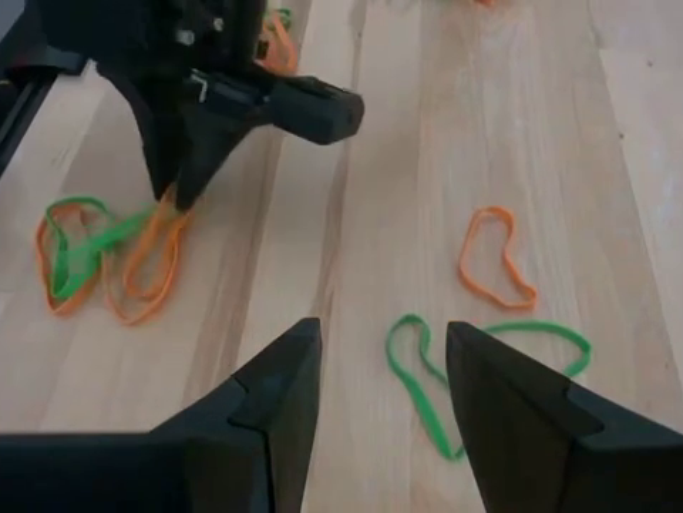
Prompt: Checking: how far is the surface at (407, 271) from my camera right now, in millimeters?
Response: 270 millimeters.

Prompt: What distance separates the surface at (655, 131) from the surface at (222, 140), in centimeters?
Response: 29.4 centimeters.

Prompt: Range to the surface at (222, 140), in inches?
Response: 9.6 inches.

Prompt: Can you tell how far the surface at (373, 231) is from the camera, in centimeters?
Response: 28.4 centimeters.

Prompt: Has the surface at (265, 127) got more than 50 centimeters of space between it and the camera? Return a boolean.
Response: False

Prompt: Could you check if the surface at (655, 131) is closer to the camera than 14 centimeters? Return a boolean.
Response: False

